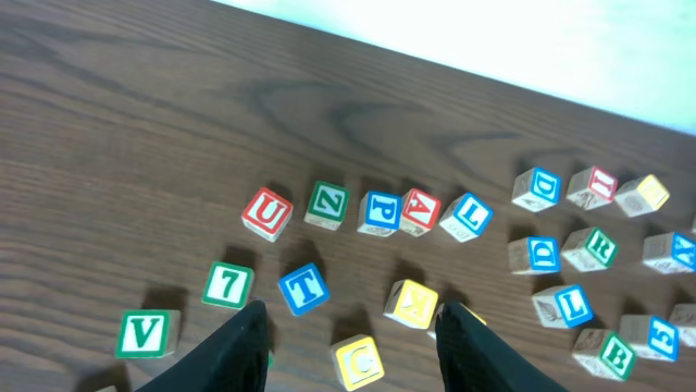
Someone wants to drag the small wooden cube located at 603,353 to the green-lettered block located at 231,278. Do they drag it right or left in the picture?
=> left
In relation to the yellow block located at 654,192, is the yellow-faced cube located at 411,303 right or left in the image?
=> left
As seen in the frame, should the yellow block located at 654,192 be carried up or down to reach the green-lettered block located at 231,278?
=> down
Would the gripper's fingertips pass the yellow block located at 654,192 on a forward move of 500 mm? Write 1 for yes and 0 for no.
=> 1
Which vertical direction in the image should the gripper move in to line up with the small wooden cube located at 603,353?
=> down
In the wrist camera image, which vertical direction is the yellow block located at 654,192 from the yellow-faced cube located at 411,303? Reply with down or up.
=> up
